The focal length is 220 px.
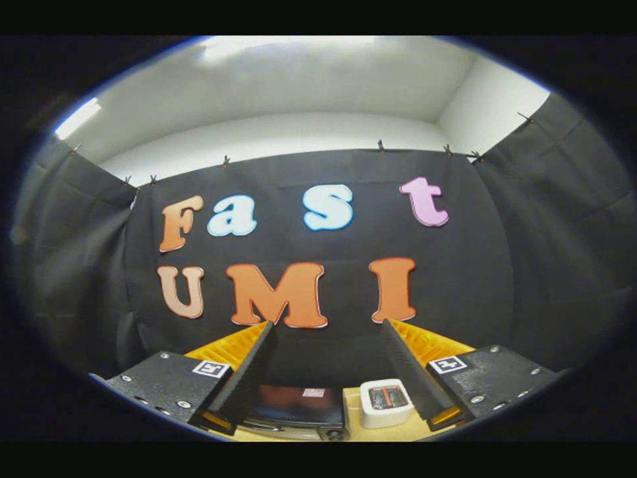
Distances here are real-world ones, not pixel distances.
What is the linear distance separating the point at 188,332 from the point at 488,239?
123.4cm

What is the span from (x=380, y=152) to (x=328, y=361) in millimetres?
888

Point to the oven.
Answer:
(295, 411)

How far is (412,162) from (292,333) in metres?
0.83

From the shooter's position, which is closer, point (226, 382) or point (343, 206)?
point (226, 382)

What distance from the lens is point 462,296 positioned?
0.61 metres

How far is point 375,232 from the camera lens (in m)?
0.68

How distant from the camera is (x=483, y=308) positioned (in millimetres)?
598

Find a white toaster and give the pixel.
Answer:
(387,402)

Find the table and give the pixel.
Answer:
(354, 431)

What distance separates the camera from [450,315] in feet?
1.97

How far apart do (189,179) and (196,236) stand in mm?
318

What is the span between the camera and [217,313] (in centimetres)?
65.2

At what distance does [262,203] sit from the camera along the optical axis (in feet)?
2.42

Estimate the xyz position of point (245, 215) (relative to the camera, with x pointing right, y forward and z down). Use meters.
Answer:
(-0.257, 0.731, -0.096)

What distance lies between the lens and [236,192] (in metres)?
0.77

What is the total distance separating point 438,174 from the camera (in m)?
0.75

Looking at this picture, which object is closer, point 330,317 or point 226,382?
point 226,382

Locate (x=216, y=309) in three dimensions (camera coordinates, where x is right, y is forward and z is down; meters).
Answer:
(-0.354, 0.655, 0.271)
